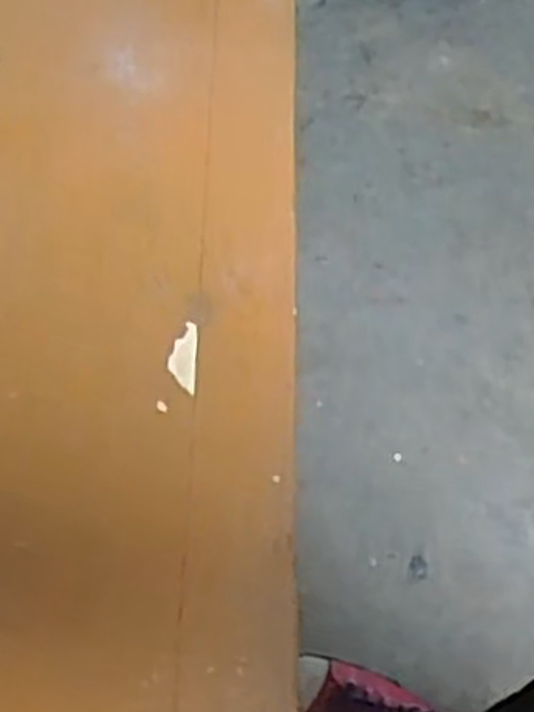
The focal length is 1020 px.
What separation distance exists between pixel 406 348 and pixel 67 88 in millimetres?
900

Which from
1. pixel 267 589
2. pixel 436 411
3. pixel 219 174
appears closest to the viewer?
pixel 267 589

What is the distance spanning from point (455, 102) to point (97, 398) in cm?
130.9

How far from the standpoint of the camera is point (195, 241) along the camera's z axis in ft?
1.855

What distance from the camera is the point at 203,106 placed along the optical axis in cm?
62.1

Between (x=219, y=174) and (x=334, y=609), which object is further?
(x=334, y=609)

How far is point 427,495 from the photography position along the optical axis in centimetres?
133.9

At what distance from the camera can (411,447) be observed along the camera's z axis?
137.5 cm

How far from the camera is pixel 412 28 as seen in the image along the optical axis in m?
1.757

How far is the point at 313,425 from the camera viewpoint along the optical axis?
136.8cm

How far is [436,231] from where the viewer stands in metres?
1.554

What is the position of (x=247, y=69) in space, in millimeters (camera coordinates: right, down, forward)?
(-13, -183, 644)

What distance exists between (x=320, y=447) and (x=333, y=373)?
116 mm

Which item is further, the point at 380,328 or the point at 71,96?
the point at 380,328

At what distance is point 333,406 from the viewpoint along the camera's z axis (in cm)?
138.7

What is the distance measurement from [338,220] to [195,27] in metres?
0.903

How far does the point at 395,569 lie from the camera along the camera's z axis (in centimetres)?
128.3

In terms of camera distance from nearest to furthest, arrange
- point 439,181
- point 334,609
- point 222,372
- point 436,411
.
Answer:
point 222,372
point 334,609
point 436,411
point 439,181

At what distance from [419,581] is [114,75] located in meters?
0.843

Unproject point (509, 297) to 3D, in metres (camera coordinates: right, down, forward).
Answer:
(0.351, -0.086, 1.496)

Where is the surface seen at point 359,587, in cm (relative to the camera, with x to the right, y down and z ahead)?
(11.2, 28.1, 126.4)

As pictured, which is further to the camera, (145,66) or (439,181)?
(439,181)

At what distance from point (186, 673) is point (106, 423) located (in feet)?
0.420
